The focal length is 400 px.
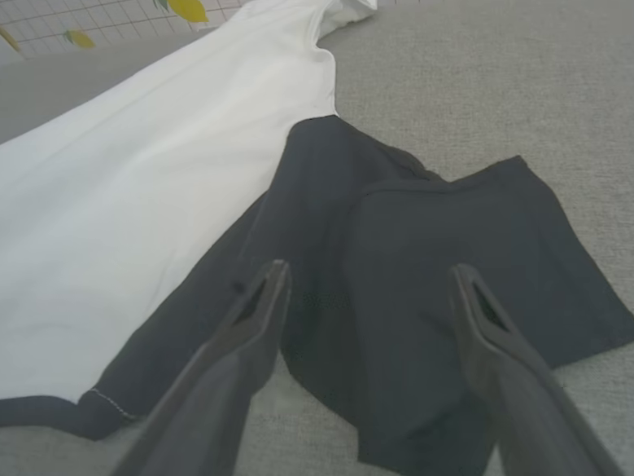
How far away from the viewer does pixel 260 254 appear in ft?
0.643

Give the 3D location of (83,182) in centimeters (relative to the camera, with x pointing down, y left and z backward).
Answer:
(-3.6, 15.1, -27.6)

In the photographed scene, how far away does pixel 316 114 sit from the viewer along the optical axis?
272 millimetres

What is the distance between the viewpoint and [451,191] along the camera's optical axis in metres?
0.199

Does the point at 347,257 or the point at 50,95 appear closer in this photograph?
the point at 347,257

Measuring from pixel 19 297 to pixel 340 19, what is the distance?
12.32 inches

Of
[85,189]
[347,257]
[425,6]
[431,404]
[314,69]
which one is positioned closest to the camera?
[431,404]

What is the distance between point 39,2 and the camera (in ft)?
3.244

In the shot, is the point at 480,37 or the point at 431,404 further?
the point at 480,37

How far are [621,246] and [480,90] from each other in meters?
0.133

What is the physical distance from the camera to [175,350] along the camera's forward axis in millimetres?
197

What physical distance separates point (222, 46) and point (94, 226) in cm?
17.0

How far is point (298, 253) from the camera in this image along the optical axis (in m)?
0.195

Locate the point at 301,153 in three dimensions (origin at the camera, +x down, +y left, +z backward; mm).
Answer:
(-47, 8, -225)

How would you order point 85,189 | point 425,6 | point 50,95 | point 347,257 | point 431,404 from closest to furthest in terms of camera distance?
point 431,404 → point 347,257 → point 85,189 → point 425,6 → point 50,95

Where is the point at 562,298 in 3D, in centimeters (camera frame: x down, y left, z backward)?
(2.6, -10.4, -16.0)

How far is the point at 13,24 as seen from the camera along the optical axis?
1.056 meters

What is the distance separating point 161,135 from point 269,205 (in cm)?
12.9

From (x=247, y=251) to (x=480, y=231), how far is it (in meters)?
0.112

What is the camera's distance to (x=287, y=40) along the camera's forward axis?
32.3cm

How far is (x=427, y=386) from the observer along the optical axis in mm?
157

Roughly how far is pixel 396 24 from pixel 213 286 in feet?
0.892

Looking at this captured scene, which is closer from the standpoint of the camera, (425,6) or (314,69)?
(314,69)
